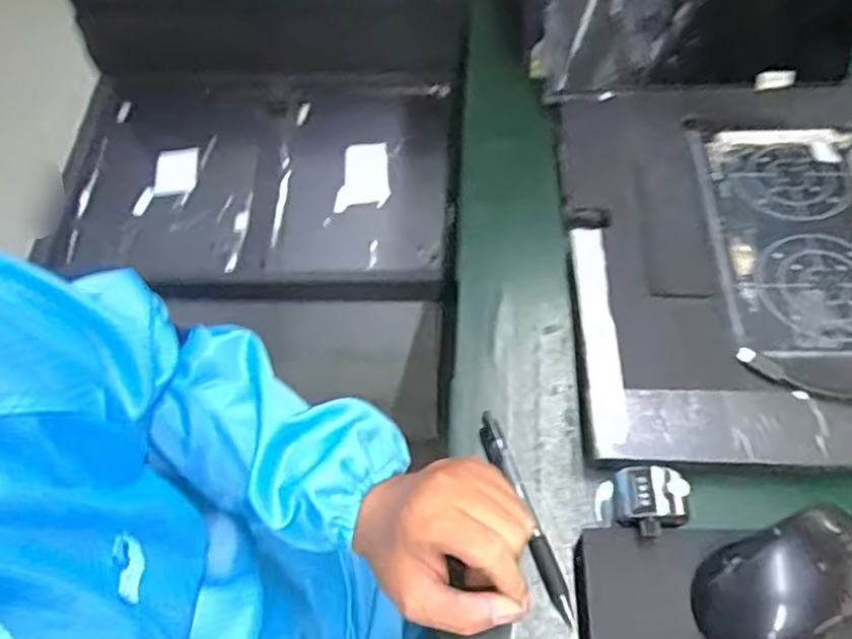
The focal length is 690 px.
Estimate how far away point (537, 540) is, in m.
0.44
